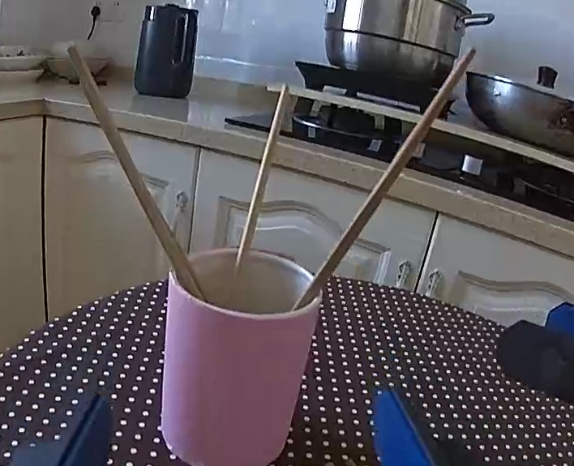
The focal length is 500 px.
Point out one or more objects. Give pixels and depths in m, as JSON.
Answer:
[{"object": "wok", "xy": [546, 119], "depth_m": 0.734}, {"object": "pink cup", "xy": [235, 378], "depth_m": 0.238}, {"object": "steel steamer pot", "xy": [396, 14], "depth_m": 0.833}]

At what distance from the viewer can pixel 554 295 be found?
65.4 centimetres

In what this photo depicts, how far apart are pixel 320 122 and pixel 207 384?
0.796 m

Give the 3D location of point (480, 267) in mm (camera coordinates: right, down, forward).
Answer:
(284, 47, 692)

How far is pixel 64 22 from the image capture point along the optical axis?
59.82 inches

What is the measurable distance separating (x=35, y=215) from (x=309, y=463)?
3.104 ft

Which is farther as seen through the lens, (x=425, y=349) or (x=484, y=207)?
(x=484, y=207)

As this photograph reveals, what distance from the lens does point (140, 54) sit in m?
1.124

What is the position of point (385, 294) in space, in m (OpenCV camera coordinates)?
(0.107, 0.065, 0.529)

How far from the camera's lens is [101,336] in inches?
14.29

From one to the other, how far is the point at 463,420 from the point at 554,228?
0.401 m

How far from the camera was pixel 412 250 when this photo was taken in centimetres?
72.8

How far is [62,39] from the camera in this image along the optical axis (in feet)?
5.103

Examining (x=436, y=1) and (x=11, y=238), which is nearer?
(x=436, y=1)

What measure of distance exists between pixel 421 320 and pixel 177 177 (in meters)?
0.532

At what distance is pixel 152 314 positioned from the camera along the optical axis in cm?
40.8

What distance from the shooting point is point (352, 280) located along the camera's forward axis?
0.543 m

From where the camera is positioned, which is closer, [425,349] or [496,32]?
[425,349]
